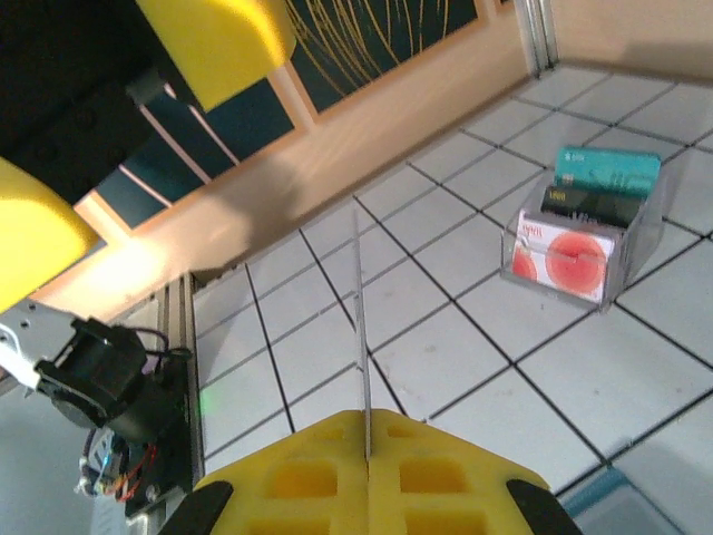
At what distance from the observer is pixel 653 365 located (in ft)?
1.05

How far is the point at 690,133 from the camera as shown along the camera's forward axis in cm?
47.1

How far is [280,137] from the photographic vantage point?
700mm

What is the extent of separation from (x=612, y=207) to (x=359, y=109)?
46.1 centimetres

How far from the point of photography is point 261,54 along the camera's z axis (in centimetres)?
11.0

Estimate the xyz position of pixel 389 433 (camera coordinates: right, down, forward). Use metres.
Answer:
(0.006, 0.029, 0.079)

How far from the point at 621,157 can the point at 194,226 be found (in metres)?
0.60

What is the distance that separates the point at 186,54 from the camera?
0.13 m

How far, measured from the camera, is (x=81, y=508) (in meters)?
0.47

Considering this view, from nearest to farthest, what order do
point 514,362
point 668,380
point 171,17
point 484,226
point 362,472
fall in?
point 362,472 → point 171,17 → point 668,380 → point 514,362 → point 484,226

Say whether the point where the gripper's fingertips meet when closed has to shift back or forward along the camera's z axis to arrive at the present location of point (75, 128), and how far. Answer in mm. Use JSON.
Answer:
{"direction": "forward", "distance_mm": 50}

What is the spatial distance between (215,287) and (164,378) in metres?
0.17

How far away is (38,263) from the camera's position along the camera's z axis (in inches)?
3.33

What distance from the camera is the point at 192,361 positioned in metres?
0.56

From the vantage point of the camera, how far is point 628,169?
37.2 centimetres

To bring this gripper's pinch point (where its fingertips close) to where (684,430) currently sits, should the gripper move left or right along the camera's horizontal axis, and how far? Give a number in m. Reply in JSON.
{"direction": "right", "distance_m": 0.210}

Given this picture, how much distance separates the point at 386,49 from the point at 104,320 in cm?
64.8

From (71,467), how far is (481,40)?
2.815ft

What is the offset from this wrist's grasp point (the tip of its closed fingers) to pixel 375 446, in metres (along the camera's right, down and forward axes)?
(0.001, -0.005, -0.020)

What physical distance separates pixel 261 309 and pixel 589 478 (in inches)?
16.42

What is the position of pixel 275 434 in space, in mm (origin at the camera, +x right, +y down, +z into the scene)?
(-78, 156, 423)

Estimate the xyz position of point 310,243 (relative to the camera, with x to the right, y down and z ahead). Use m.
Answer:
(-0.067, -0.042, 0.649)

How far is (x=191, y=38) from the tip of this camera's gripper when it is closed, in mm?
115

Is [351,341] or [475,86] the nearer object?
[351,341]

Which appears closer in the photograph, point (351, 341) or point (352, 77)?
point (351, 341)

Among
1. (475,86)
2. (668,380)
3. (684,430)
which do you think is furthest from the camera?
(475,86)
